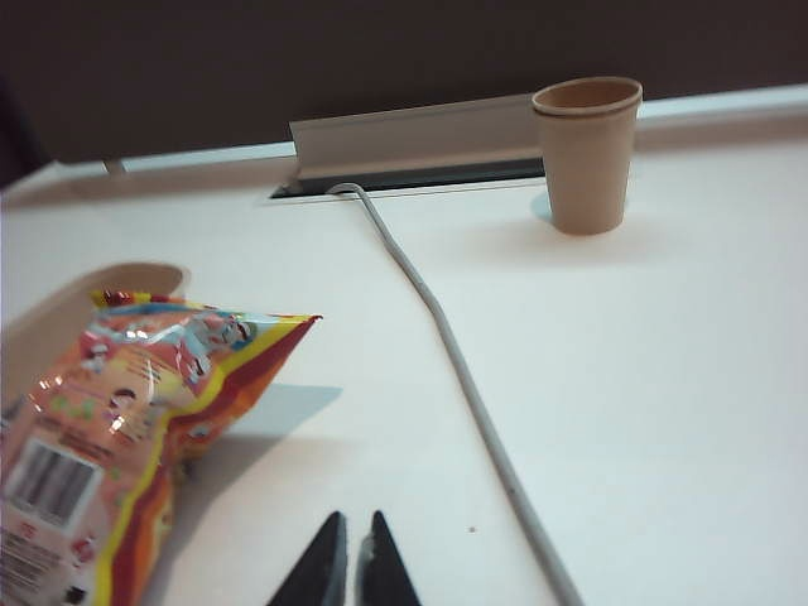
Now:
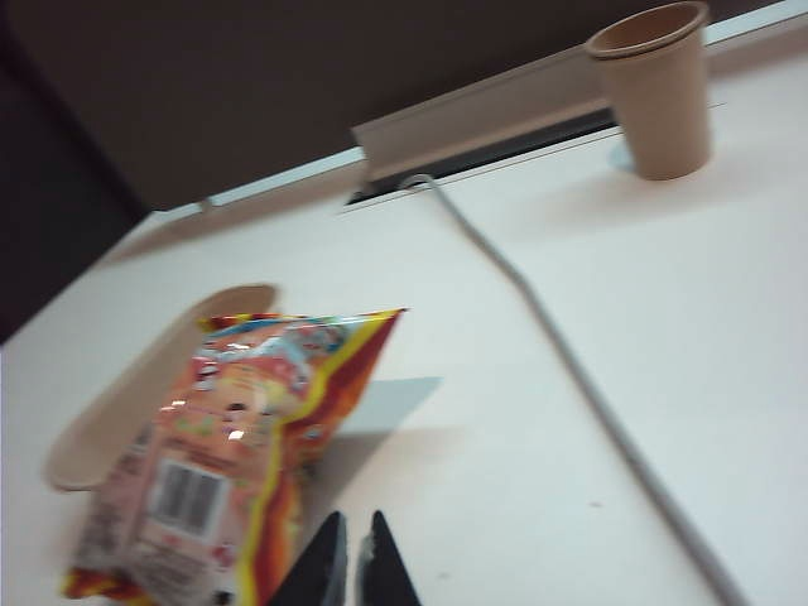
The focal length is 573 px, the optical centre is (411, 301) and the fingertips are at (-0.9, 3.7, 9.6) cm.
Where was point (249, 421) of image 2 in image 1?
[135, 410]
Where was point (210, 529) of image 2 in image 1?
[72, 520]
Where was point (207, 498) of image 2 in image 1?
[75, 486]
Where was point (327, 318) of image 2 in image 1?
[238, 314]
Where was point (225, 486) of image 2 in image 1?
[96, 476]
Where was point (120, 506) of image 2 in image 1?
out of view
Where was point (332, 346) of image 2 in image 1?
[238, 343]
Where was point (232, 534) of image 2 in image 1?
[97, 528]
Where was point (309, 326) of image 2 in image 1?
[217, 319]
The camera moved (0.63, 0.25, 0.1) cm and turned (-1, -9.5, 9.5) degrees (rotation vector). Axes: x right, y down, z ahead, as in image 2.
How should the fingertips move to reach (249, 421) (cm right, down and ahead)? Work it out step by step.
Match in image 1: (135, 410)
Lens distortion: small
Without the rotation = (135, 410) rotated by (1, 9.5, -9.5) degrees = (264, 427)
Shift in x = 264 − 249 = 15 px
Pixels from centre = 264 − 411 = -147 px
Depth = (focal length × move right − pixels from centre × move ahead) / shift = (573 × 0.63 − (-147) × 0.1) / 15 = (360.99 − (-14.7)) / 15 = 375.69 / 15 = 25.0 cm
Right of the camera = (x − centre x) × depth / focal length = (249 − 411) × 25.0 / 573 = -7.1 cm
Down from the camera = (y − centre y) × depth / focal length = (421 − 301) × 25.0 / 573 = 5.2 cm
Offset = (right, down, depth) − fingertips = (-7.1, 5.2, 25.0) − (-0.9, 3.7, 9.6) = (-6.2, 1.5, 15.4) cm
If I closed now, would that point be between the fingertips? no
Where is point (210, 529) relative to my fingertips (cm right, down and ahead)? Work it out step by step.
Match in image 1: (72, 520)
Lens distortion: small
Without the rotation = (72, 520) rotated by (1, 9.5, -9.5) degrees = (227, 534)
Shift in x = 227 − 210 = 17 px
Pixels from centre = 227 − 411 = -184 px
Depth = (focal length × move right − pixels from centre × move ahead) / shift = (573 × 0.63 − (-184) × 0.1) / 17 = (360.99 − (-18.4)) / 17 = 379.39 / 17 = 22.3 cm
Right of the camera = (x − centre x) × depth / focal length = (210 − 411) × 22.3 / 573 = -7.8 cm
Down from the camera = (y − centre y) × depth / focal length = (529 − 301) × 22.3 / 573 = 8.9 cm
Offset = (right, down, depth) − fingertips = (-7.8, 8.9, 22.3) − (-0.9, 3.7, 9.6) = (-6.9, 5.2, 12.7) cm
If I closed now, would that point be between the fingertips? no
